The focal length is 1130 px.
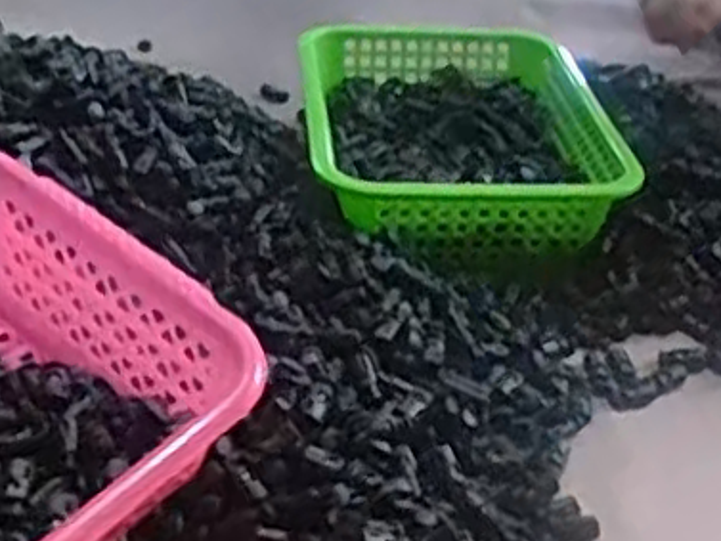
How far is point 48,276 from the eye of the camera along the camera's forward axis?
1.837ft

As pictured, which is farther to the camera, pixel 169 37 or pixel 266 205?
pixel 169 37

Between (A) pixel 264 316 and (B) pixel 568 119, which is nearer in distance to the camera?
(A) pixel 264 316

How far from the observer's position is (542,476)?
0.583 meters

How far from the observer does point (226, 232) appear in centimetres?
69.6

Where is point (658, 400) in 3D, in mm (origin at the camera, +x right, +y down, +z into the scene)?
(179, 78, 666)

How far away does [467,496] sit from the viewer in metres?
0.553

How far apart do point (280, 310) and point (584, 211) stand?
23.1cm

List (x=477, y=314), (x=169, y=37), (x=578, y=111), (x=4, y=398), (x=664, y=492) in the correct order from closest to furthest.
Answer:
(x=4, y=398) < (x=664, y=492) < (x=477, y=314) < (x=578, y=111) < (x=169, y=37)

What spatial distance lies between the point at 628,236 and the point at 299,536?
0.373 meters

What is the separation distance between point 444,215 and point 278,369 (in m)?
0.206

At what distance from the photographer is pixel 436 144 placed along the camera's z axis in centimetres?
87.9

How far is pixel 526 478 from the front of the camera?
0.578m

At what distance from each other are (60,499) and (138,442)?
0.045m

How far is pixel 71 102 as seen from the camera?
71.7 centimetres

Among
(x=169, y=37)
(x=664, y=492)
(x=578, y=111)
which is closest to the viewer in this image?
(x=664, y=492)

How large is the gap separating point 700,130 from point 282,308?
39.8 cm

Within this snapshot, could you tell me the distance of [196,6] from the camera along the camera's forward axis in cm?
134.2

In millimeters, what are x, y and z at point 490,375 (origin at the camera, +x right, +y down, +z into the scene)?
(73, 59, 632)

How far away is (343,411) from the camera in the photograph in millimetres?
565

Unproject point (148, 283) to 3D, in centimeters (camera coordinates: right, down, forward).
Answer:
(-9.6, 0.6, 51.7)

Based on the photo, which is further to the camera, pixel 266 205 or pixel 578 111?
pixel 578 111

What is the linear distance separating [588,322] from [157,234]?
277 mm
